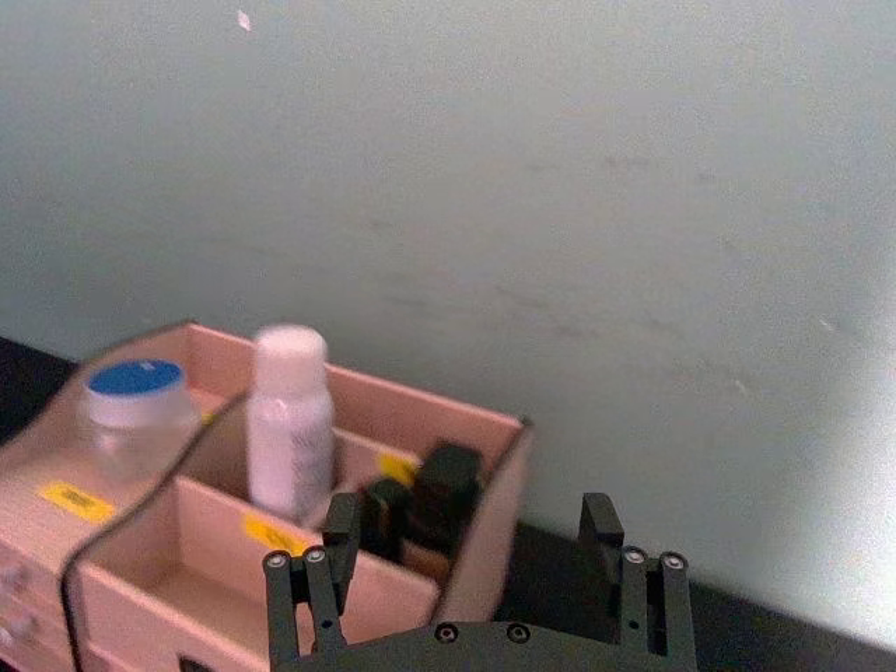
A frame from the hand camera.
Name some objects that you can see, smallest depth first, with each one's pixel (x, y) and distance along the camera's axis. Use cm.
- white bottle: [290, 406]; 27.2 cm
- clear jar with blue lid: [139, 416]; 31.3 cm

